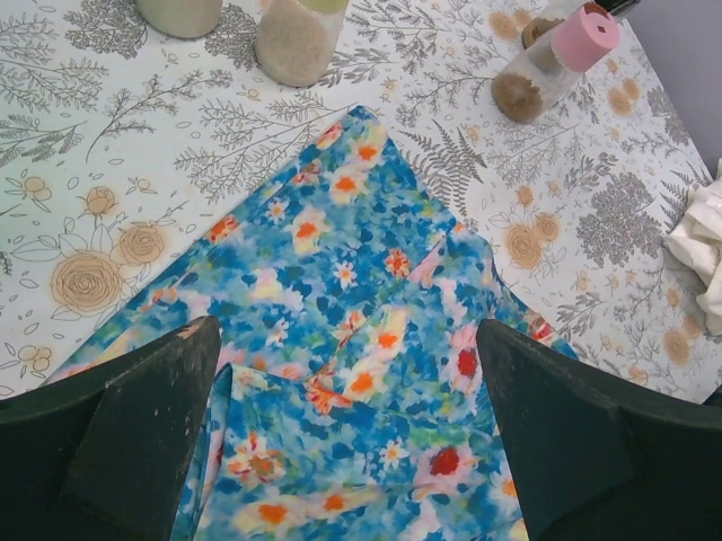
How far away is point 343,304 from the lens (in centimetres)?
32.7

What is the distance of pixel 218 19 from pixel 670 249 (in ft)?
1.71

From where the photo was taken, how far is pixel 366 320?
33.1 centimetres

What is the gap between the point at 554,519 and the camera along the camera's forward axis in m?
0.09

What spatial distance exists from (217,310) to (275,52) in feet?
0.67

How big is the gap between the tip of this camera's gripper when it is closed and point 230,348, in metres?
0.16

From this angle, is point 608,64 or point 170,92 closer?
point 170,92

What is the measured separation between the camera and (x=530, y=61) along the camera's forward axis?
1.368ft

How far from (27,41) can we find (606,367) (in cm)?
54.8

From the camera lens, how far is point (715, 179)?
558 mm

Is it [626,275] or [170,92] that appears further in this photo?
[626,275]

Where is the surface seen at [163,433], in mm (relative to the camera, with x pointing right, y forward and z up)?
(-46, 107, -39)

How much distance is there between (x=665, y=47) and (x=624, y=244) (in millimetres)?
345

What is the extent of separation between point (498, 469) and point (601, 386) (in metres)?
0.25

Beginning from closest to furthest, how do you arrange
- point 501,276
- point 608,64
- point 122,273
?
point 122,273 < point 501,276 < point 608,64

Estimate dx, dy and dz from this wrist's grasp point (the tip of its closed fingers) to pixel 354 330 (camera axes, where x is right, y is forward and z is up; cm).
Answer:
(0.3, 17.5, -2.3)

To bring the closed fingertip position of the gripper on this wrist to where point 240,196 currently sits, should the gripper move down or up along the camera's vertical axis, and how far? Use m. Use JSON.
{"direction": "up", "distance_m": 0.076}

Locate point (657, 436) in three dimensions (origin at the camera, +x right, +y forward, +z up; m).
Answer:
(0.043, 0.062, -0.023)

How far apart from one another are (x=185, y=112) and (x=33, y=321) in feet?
0.58

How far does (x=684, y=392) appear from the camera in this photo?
46.1 cm

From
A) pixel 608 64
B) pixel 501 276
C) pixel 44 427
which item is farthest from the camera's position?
pixel 608 64

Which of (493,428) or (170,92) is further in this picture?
(493,428)

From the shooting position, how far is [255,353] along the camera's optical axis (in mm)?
292

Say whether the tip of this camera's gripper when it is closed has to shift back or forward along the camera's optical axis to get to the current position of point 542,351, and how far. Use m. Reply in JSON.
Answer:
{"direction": "back", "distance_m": 0.040}

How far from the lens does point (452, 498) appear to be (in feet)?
0.98

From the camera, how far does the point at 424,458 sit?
11.57 inches

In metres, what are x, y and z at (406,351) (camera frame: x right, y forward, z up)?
(0.041, 0.335, -0.058)
